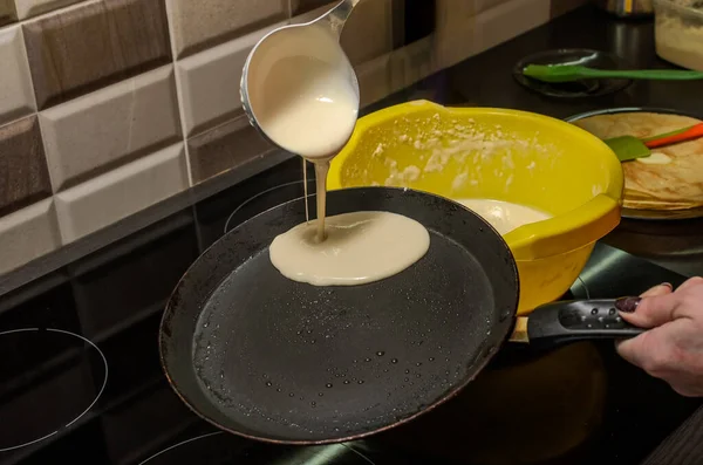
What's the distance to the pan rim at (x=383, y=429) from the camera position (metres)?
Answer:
0.859 m.
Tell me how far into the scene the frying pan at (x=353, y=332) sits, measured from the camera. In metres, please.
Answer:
0.960 m.
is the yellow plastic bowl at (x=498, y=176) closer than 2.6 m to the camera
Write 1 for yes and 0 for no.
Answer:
1
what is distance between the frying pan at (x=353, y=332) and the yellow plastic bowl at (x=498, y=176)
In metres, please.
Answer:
0.283 m.
